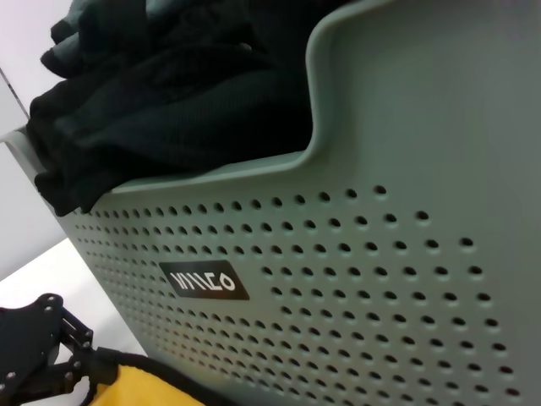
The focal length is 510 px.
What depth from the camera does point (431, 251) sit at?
0.157m

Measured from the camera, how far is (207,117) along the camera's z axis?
0.189 meters

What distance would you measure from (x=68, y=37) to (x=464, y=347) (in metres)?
0.255

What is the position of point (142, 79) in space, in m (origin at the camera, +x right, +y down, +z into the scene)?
(-0.064, -0.059, 0.246)

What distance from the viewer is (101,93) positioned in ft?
0.794

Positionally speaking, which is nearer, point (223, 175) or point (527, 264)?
point (527, 264)

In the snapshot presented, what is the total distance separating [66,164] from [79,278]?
1.448ft

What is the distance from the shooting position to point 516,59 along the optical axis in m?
0.116

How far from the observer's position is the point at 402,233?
159 mm

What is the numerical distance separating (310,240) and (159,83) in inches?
4.57

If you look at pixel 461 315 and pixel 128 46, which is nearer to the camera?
pixel 461 315

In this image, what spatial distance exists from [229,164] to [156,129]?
3.1 centimetres

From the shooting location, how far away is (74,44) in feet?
0.893

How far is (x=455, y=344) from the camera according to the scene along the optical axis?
172 mm

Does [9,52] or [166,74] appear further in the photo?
[9,52]

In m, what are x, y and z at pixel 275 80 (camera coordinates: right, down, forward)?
(0.000, -0.045, 0.188)

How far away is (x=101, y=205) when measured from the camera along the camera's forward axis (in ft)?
0.859

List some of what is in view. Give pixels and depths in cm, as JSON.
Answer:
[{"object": "box", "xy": [380, 279], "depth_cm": 17.5}]
